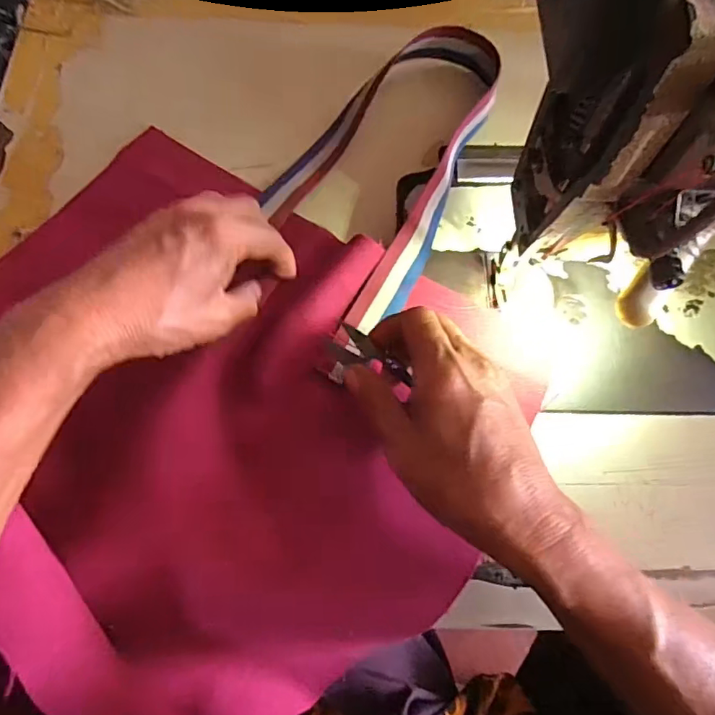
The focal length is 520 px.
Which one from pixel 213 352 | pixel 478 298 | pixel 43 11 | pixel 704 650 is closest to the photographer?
pixel 704 650

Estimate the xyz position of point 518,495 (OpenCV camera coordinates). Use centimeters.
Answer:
(6.9, 5.9, 22.4)

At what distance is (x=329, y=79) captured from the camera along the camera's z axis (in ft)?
1.520

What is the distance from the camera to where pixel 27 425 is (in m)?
0.217

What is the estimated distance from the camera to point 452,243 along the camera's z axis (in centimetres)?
37.2

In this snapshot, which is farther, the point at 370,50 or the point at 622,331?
the point at 370,50

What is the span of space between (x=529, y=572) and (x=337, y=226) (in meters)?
0.257

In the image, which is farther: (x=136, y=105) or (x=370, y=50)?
(x=370, y=50)

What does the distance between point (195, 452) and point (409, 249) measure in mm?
188

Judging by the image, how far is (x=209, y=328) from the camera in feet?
0.891

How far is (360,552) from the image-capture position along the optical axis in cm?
31.0

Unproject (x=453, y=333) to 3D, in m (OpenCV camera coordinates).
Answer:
(0.051, -0.013, 0.280)

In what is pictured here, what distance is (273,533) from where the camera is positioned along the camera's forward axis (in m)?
0.303

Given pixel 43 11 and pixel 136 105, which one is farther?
pixel 43 11

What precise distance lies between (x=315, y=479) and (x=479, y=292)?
0.549 ft

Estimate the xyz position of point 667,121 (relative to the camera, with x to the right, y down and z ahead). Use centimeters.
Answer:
(10.4, -7.9, 17.5)

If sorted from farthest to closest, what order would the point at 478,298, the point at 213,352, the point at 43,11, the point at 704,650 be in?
the point at 43,11, the point at 478,298, the point at 213,352, the point at 704,650

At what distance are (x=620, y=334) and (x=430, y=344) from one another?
171mm

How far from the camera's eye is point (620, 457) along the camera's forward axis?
31.9 centimetres

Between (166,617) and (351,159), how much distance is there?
0.335 m

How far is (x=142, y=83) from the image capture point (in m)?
0.406

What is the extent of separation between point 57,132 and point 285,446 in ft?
1.002

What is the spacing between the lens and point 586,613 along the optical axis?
0.712 feet
